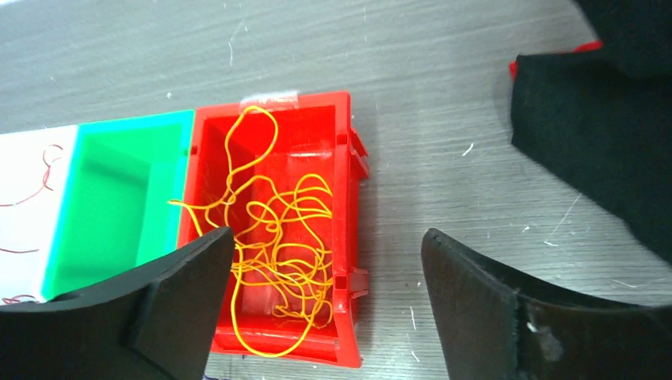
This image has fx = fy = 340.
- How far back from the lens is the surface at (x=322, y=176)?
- 29.4 cm
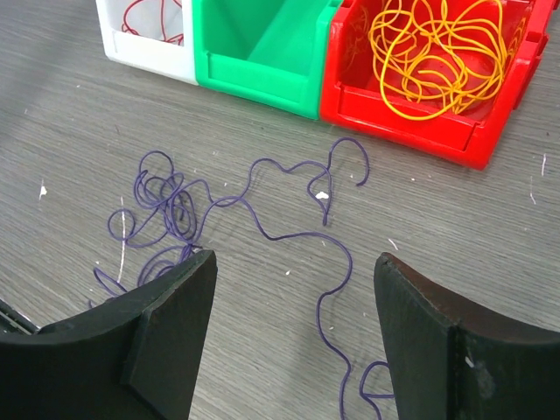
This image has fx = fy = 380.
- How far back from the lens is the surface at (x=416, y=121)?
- 23.9 cm
